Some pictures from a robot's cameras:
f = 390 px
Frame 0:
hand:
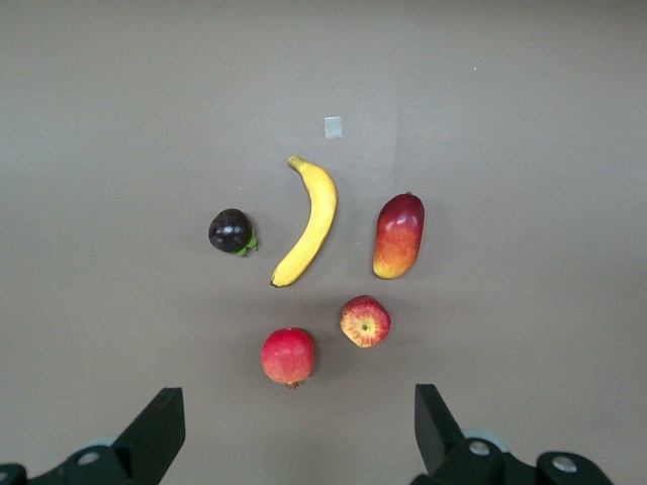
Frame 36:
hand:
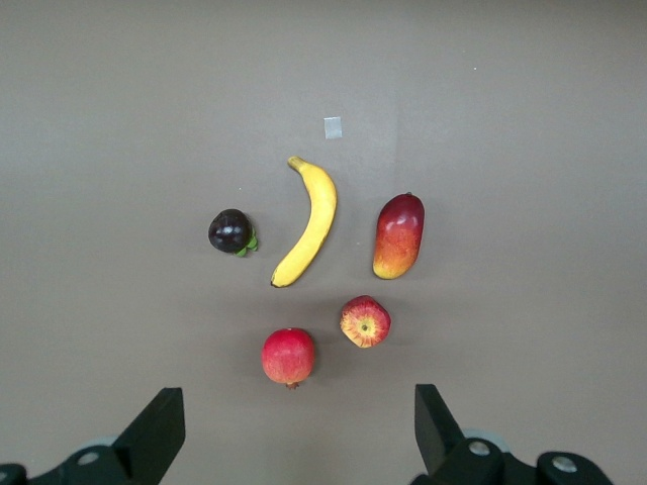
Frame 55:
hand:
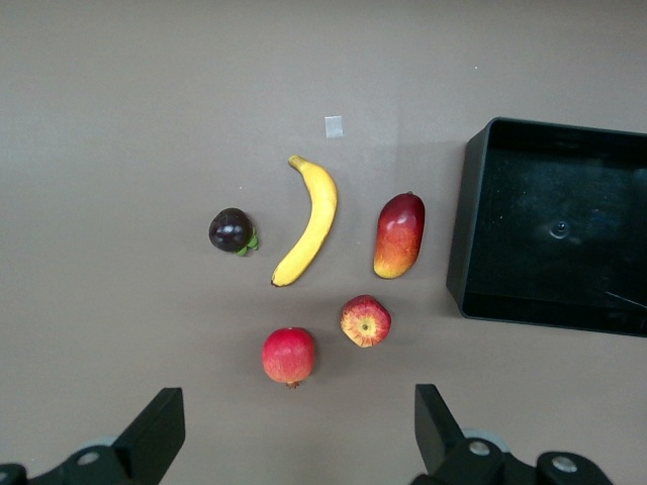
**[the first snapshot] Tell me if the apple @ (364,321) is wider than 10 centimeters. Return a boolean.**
False

